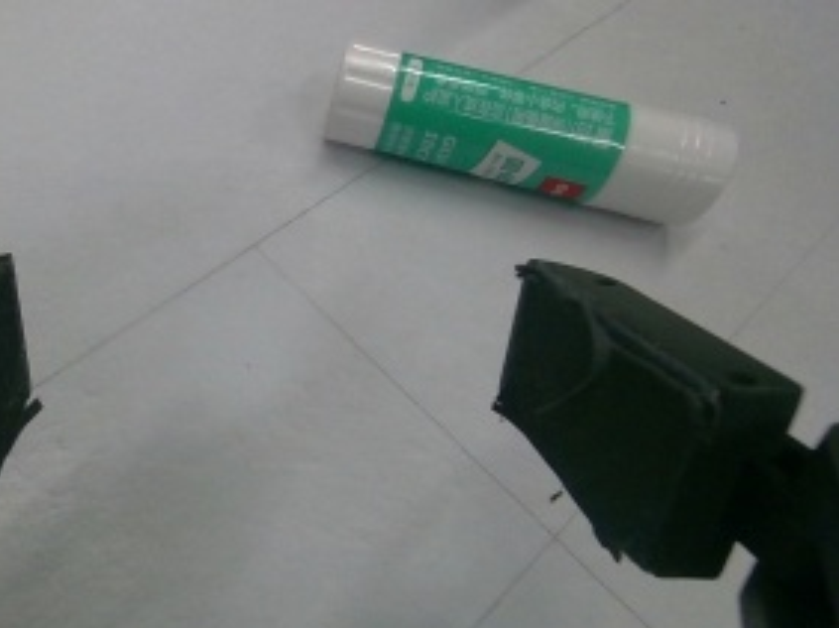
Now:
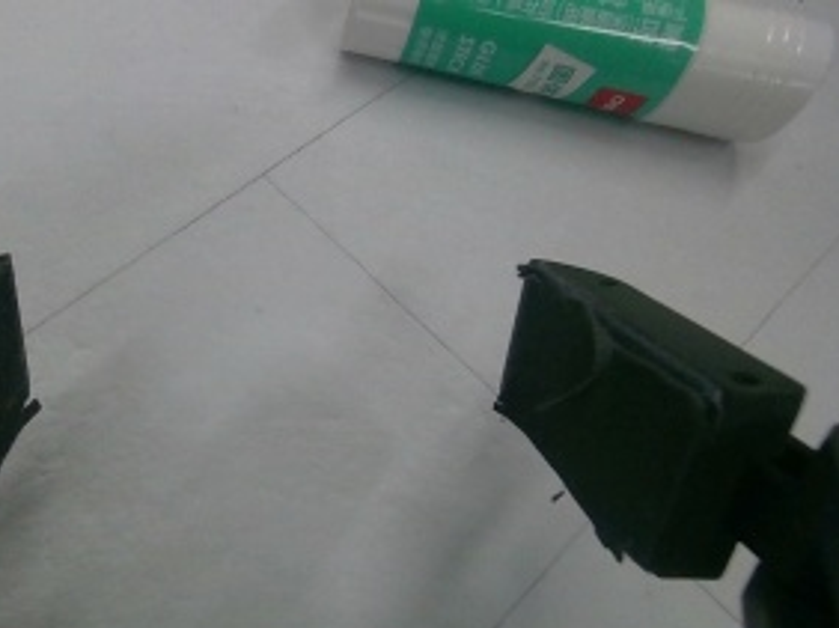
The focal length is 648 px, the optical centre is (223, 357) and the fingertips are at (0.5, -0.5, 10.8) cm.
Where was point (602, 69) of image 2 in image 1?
[546, 162]
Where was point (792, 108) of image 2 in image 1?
[710, 198]
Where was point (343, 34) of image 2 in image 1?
[326, 125]
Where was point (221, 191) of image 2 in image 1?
[217, 260]
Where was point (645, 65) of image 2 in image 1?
[582, 159]
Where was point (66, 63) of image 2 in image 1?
[82, 145]
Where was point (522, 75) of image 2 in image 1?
[480, 165]
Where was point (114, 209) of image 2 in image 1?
[122, 274]
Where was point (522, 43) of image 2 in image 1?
[477, 138]
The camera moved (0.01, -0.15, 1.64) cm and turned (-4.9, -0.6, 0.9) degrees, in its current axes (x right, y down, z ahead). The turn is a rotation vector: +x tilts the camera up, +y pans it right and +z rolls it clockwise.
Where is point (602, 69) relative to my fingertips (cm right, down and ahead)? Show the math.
Match in image 1: (546, 162)
Lens distortion: small
With the camera's turn undone = (546, 162) rotated by (4.9, 0.6, -0.9) degrees = (561, 93)
Shift in x = 561 - 602 = -41 px
Pixels from centre = 561 - 223 = 338 px
Depth = (focal length * move right - pixels from centre * move ahead) / shift = (648 * 0.01 - 338 * 1.64) / (-41) = (6.48 - 554.32) / (-41) = -547.84 / (-41) = 13.4 cm
Right of the camera = (x - centre x) * depth / focal length = (602 - 223) * 13.4 / 648 = 7.8 cm
Down from the camera = (y - centre y) * depth / focal length = (69 - 357) * 13.4 / 648 = -6.0 cm
Offset = (right, down, depth) - fingertips = (7.8, -6.0, 13.4) - (0.5, -0.5, 10.8) = (7.3, -5.5, 2.6) cm
Between the fingers? no
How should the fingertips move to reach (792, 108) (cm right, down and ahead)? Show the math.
Match in image 1: (710, 198)
Lens distortion: small
With the camera's turn undone = (710, 198) rotated by (4.9, 0.6, -0.9) degrees = (730, 128)
Shift in x = 730 - 792 = -62 px
Pixels from centre = 730 - 223 = 507 px
Depth = (focal length * move right - pixels from centre * move ahead) / shift = (648 * 0.01 - 507 * 1.64) / (-62) = (6.48 - 831.48) / (-62) = -825 / (-62) = 13.3 cm
Right of the camera: about 11.8 cm
Down from the camera: about -5.2 cm
Offset = (right, down, depth) - fingertips = (11.8, -5.2, 13.3) - (0.5, -0.5, 10.8) = (11.3, -4.7, 2.5) cm
Between the fingers? no
